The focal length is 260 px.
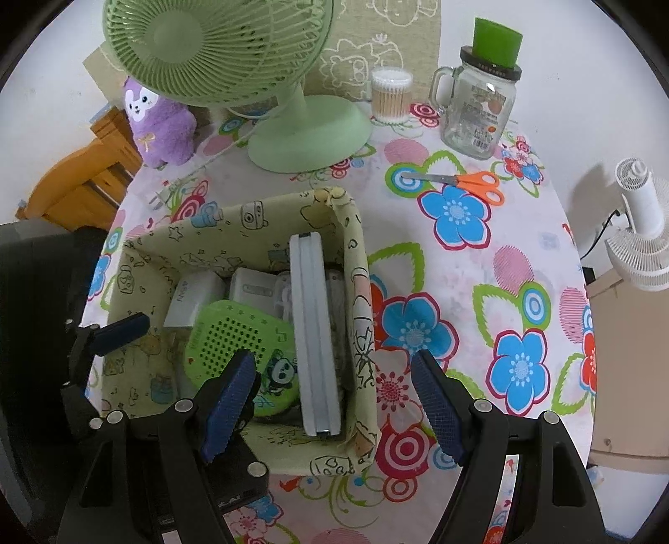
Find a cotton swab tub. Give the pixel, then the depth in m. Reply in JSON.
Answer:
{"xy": [391, 96], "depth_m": 0.263}

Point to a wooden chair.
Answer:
(84, 188)

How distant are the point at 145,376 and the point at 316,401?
157 millimetres

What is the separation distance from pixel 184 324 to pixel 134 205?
31.2 cm

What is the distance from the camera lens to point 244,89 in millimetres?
163

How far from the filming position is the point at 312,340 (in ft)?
0.451

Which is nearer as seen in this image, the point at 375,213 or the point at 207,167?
the point at 375,213

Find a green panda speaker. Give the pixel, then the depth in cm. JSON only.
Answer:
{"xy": [238, 339], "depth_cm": 17.2}

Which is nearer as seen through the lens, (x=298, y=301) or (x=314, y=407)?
(x=314, y=407)

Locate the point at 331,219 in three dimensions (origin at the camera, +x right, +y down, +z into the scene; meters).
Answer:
(-0.001, -0.043, 0.163)

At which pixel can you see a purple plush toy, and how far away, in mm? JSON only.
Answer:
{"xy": [163, 126], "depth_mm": 271}

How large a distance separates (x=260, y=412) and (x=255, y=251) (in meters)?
0.118

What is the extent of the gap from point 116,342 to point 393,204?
0.278 metres

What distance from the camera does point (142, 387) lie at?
0.527 ft

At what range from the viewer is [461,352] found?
0.648ft

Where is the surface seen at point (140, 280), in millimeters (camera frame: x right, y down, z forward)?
(-167, -5, 179)

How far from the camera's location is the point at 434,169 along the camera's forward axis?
0.268 meters

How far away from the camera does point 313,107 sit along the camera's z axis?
30.0cm

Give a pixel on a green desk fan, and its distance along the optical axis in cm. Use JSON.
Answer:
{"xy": [305, 126], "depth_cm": 28.6}

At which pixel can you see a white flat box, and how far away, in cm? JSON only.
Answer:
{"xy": [314, 335], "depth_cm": 13.8}

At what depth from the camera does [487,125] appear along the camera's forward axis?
0.212 meters

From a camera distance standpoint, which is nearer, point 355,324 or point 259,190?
point 355,324

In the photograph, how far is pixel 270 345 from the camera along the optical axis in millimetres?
170
